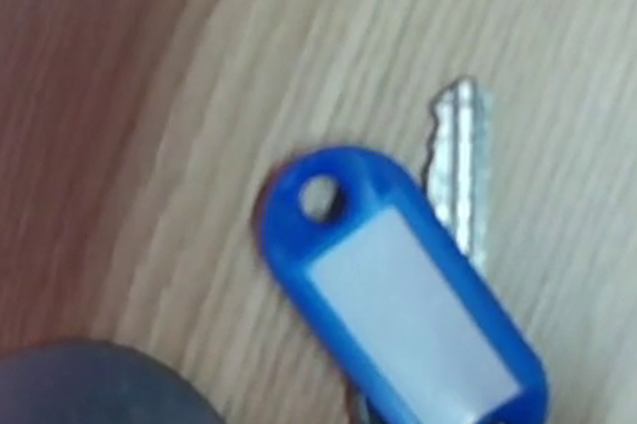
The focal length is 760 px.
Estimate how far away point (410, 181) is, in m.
0.096
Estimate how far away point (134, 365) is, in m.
0.098
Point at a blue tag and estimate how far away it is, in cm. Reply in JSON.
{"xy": [414, 327], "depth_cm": 9.5}
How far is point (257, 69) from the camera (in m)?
0.098
